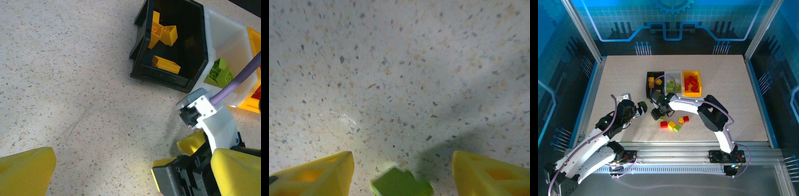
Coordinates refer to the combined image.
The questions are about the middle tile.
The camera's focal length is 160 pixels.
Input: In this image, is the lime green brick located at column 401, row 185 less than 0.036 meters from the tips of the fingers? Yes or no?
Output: yes
